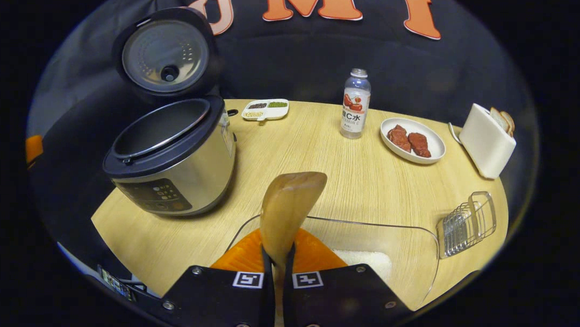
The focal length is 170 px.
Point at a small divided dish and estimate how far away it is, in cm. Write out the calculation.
Pixel: (260, 113)
Edge pixels: (242, 111), (288, 108)
Apparent size = √((288 - 242)² + (111 - 108)²) = 46 px
Real size ≈ 16.6 cm
Distance = focal length · real size / apparent size = 170 · 16.6 / 46 = 61.3 cm
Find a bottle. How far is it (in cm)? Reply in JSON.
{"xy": [358, 88], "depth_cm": 33.6}
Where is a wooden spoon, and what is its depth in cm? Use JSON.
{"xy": [294, 190], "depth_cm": 8.9}
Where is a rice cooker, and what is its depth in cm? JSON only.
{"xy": [170, 159], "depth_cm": 16.9}
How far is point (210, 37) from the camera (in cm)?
22.3
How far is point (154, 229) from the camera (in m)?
0.24
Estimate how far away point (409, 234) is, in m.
0.19
